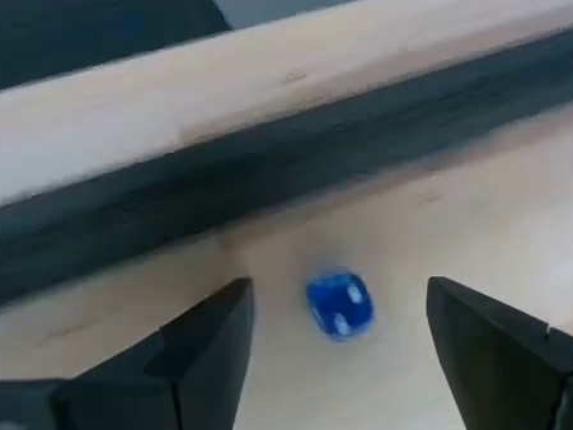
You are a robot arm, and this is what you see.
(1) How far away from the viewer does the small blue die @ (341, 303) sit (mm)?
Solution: 107 millimetres
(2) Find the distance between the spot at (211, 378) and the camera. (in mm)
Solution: 72 millimetres
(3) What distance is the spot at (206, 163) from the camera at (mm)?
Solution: 90 millimetres
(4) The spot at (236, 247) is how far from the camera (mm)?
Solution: 106 millimetres
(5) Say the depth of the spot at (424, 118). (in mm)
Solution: 102 millimetres
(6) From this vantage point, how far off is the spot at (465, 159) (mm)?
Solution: 119 millimetres
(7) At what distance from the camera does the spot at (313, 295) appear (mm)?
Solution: 109 millimetres
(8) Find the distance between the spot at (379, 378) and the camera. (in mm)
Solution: 116 millimetres
